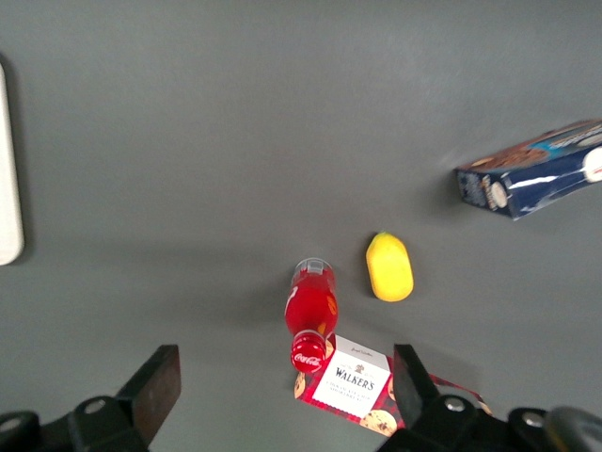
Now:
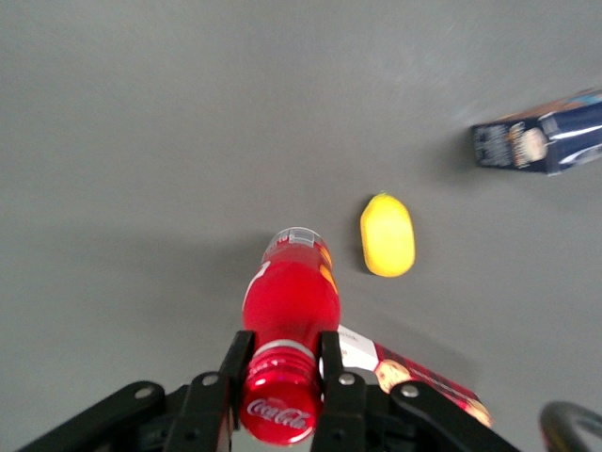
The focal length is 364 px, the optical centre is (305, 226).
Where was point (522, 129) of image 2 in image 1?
[489, 181]
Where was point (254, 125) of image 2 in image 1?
[271, 183]
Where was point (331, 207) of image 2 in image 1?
[341, 245]
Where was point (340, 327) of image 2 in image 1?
[358, 345]
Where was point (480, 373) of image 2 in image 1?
[482, 377]
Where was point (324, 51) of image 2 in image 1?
[325, 118]
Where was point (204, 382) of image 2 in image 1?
on the gripper
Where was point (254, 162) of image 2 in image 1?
[273, 213]
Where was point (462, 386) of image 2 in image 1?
[467, 389]
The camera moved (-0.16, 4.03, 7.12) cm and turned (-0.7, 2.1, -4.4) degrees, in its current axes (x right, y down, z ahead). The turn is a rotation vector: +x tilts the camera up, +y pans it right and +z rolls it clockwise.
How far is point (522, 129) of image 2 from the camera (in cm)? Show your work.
Same point in image 1: (489, 181)
Lens distortion: small
With the camera's turn undone = (489, 181) rotated by (0.7, -2.1, 4.4) degrees = (476, 191)
Shift in y = 191 - 129 = 62 px
Pixels from centre = 191 - 226 = -35 px
Depth = (focal length * move down - pixels from centre * move ahead) / shift = (364 * 4.03 - (-35) * 7.12) / 62 = (1466.92 - (-249.2)) / 62 = 1716.12 / 62 = 27.7 cm
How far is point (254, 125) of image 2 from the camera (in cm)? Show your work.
Same point in image 1: (271, 183)
Lens distortion: small
With the camera's turn undone = (271, 183) rotated by (0.7, -2.1, 4.4) degrees = (261, 175)
Shift in y = 175 - 125 = 50 px
Pixels from centre = 175 - 226 = -51 px
Depth = (focal length * move down - pixels from centre * move ahead) / shift = (364 * 4.03 - (-51) * 7.12) / 50 = (1466.92 - (-363.12)) / 50 = 1830.04 / 50 = 36.6 cm
